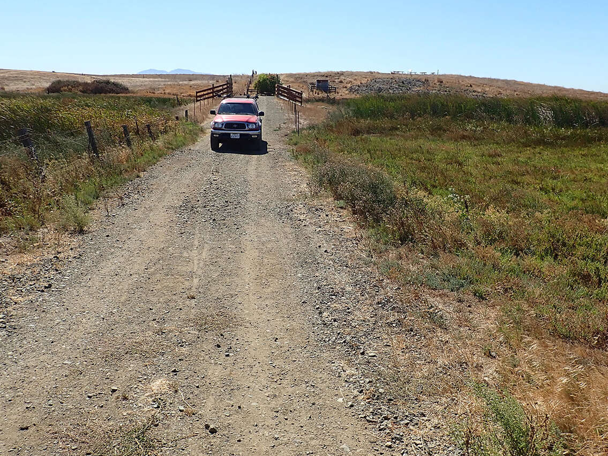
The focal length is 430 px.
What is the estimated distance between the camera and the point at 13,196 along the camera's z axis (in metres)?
9.25

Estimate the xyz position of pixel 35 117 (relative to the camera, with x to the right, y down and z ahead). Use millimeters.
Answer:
(-8988, -3718, 15041)

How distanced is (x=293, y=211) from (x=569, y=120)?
968 inches

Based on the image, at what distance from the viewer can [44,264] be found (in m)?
7.10

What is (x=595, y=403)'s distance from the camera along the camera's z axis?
367cm

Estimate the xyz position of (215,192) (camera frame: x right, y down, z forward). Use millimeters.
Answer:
(-2379, -954, 11833)

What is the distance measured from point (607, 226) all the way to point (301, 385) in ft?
27.3

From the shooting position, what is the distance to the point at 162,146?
58.3 ft

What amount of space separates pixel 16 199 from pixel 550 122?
93.9ft

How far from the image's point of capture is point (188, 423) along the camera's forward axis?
383 cm

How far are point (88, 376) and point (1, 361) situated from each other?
3.38 feet

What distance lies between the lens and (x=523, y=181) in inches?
535

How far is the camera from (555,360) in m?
4.41

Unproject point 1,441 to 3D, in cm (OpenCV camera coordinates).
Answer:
(-243, 173, 362)

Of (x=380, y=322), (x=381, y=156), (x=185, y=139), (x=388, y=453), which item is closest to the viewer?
(x=388, y=453)

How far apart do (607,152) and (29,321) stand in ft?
73.3

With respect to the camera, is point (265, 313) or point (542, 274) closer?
point (265, 313)

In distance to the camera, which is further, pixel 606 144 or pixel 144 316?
pixel 606 144

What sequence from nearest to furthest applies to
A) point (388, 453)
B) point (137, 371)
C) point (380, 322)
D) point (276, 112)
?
point (388, 453) → point (137, 371) → point (380, 322) → point (276, 112)

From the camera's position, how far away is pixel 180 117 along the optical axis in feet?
85.8

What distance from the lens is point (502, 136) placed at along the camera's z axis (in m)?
22.8

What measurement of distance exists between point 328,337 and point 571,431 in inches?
102

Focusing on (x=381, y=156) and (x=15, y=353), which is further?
(x=381, y=156)
